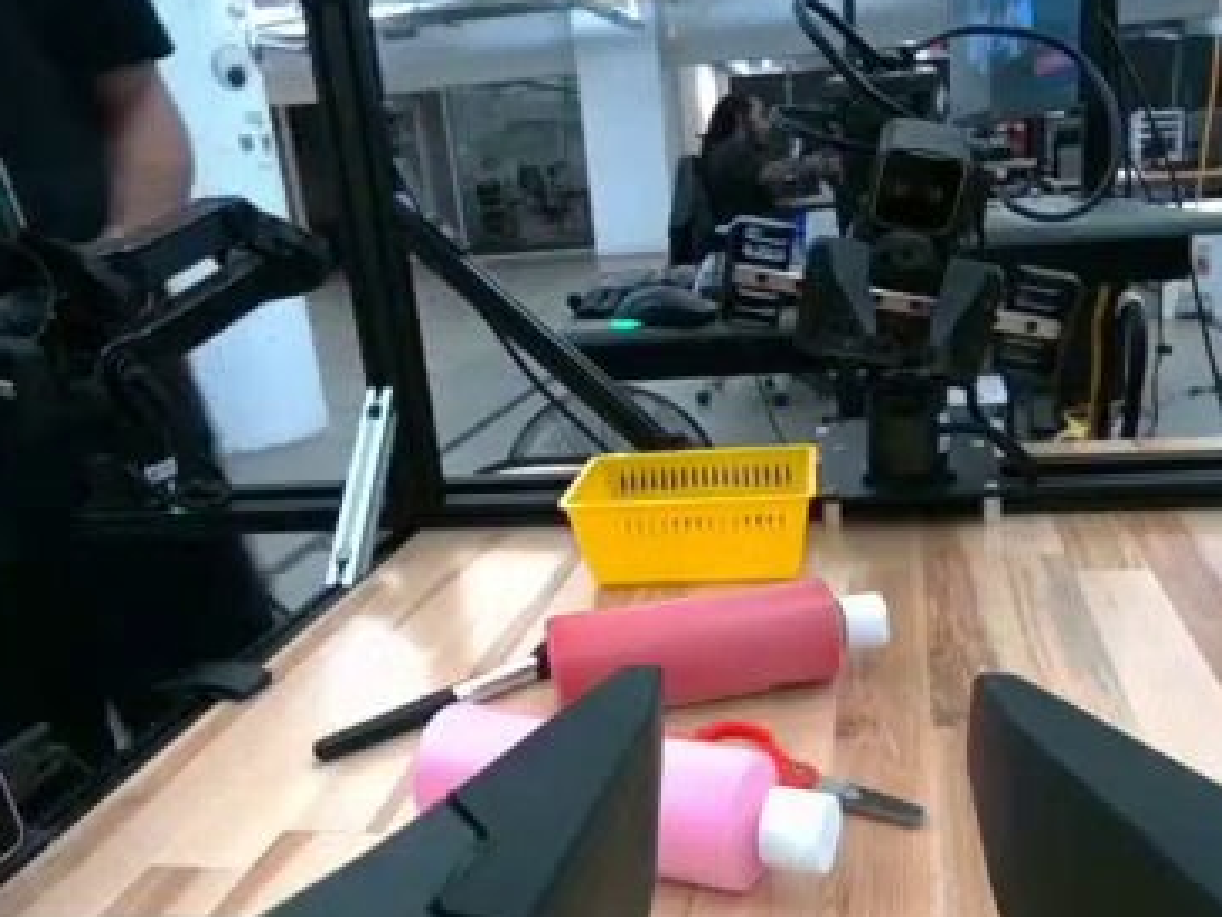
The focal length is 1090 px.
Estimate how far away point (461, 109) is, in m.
4.541
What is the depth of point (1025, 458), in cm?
75.8
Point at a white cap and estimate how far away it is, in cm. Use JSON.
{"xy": [800, 811], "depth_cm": 37.7}
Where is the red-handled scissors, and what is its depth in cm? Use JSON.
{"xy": [874, 807], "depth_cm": 42.7}
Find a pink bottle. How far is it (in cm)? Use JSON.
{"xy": [733, 643], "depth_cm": 50.5}
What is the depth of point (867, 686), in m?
0.529
